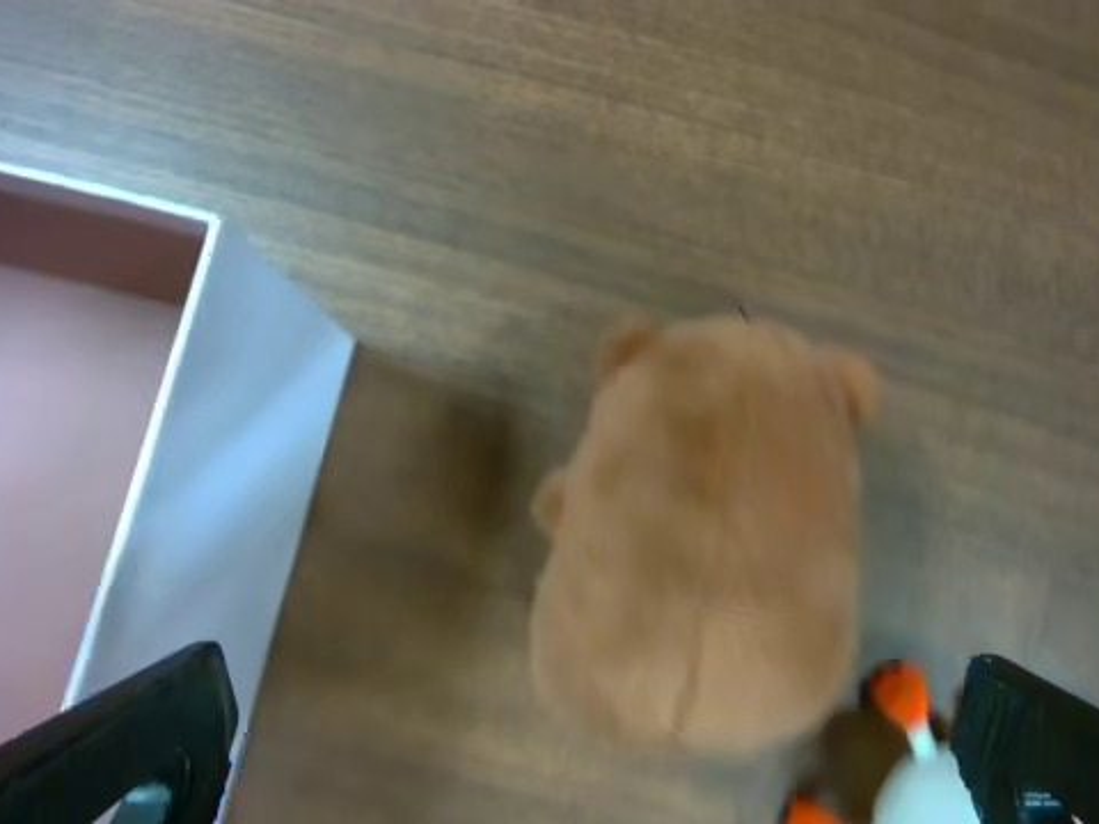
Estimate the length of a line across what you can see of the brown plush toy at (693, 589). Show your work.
Physical size ~ 9.0 cm
Edge pixels: (681, 744), (715, 317)
Size in the image = sqrt((715 - 681)**2 + (744 - 317)**2) = 428 px
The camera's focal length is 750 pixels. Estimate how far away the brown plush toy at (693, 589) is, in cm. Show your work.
Depth = focal length * physical size / size in the image = 750 * 9.0 / 428 = 15.8 cm
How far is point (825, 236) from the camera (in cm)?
24.7
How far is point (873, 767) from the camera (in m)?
0.218
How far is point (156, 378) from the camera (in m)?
0.227
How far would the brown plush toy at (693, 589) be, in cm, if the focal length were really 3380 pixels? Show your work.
Depth = focal length * physical size / size in the image = 3380 * 9.0 / 428 = 71.1 cm
